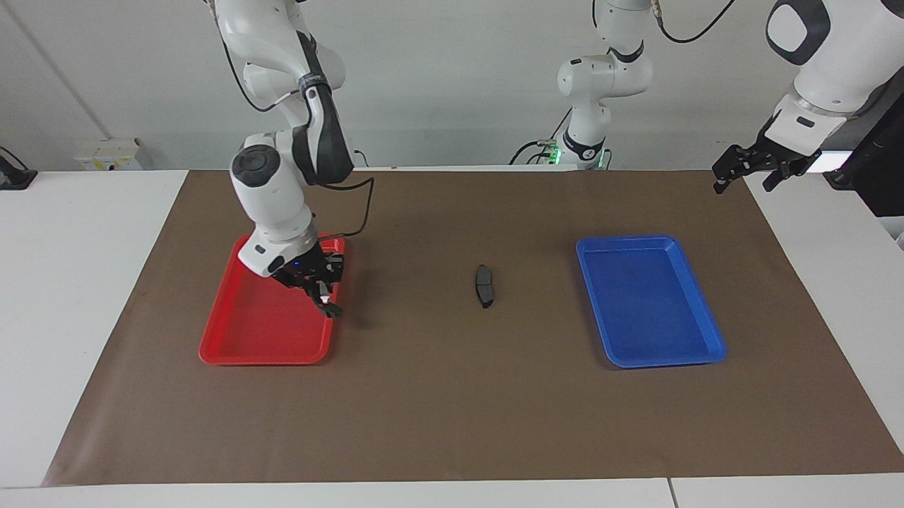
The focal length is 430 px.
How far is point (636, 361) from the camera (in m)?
0.908
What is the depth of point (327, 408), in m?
0.856
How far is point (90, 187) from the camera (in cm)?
117.8
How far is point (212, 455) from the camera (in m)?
0.804
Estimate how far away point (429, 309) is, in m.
0.987
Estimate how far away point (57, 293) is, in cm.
99.0
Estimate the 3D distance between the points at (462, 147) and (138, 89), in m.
1.308
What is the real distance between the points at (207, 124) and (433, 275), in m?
1.393
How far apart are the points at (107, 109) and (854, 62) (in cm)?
224.9
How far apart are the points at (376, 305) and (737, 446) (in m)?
0.777
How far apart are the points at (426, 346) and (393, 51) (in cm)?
116.7
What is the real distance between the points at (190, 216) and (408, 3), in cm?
98.3
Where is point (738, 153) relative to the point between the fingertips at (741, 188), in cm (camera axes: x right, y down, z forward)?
-6.5, -4.3, -8.9
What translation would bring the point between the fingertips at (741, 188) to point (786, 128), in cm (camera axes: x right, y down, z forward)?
-6.6, -5.3, -19.0
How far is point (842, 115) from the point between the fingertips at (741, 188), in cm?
21.4
